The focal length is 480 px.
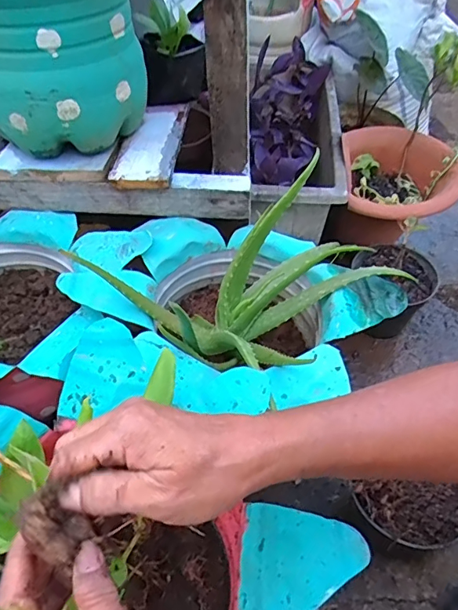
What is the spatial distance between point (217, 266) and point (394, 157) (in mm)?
487

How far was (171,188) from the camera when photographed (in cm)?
71.1

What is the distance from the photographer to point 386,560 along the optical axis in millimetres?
629

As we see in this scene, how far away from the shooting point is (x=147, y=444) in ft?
0.781

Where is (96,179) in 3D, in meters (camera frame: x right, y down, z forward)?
(-0.196, -0.185, 0.711)

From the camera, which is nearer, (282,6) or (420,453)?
(420,453)

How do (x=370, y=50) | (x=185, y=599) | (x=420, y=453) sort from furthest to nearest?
(x=370, y=50) > (x=185, y=599) > (x=420, y=453)

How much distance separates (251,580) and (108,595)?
6.12 inches

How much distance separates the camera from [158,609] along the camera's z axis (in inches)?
18.19

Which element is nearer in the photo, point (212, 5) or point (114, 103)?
point (212, 5)

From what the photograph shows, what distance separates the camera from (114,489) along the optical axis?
23.3 cm

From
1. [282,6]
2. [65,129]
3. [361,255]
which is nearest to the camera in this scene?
[65,129]

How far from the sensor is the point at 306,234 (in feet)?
2.938

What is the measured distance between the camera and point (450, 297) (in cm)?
98.1

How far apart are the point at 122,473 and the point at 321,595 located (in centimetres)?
18.3

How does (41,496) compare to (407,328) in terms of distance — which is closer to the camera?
(41,496)

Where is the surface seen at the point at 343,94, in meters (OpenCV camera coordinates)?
(0.269, -0.492, 1.127)

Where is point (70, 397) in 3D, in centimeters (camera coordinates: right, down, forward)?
(-14.7, 8.6, 44.6)

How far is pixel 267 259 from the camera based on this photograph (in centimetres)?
73.0

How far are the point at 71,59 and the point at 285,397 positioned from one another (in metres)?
0.502

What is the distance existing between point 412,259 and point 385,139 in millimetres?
281

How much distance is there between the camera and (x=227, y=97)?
642 mm

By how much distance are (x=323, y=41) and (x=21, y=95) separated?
31.09 inches
